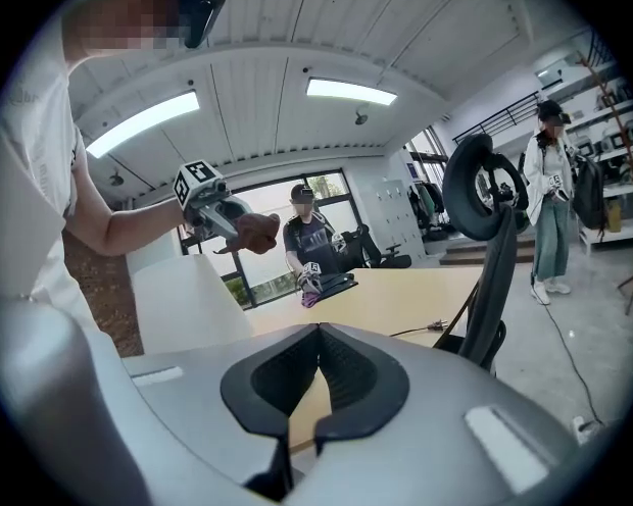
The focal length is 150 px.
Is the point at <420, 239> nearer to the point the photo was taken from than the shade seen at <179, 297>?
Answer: nope
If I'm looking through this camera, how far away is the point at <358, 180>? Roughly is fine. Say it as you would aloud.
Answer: three hundred twelve centimetres
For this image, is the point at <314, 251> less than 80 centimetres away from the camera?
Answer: nope
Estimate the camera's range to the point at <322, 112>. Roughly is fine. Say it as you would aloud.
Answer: one hundred eighty-one centimetres
